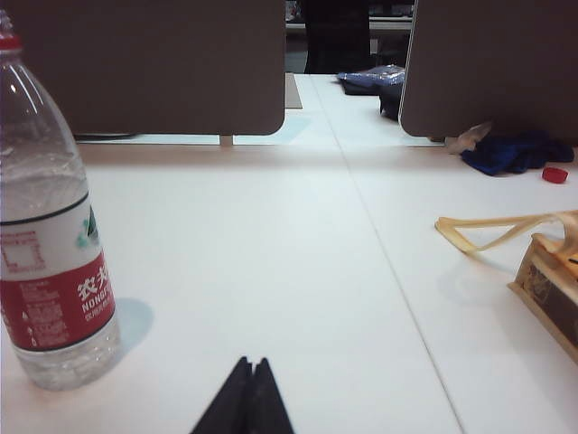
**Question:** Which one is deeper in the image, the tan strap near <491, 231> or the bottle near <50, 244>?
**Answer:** The tan strap

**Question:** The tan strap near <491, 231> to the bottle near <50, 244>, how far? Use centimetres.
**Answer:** Approx. 45 cm

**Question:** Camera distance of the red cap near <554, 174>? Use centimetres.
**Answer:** Approx. 62 cm

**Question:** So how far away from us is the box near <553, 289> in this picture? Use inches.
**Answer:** Approx. 14 in

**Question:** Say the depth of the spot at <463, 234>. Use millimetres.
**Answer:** Approx. 478 mm

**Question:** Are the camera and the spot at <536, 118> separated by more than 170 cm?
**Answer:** No

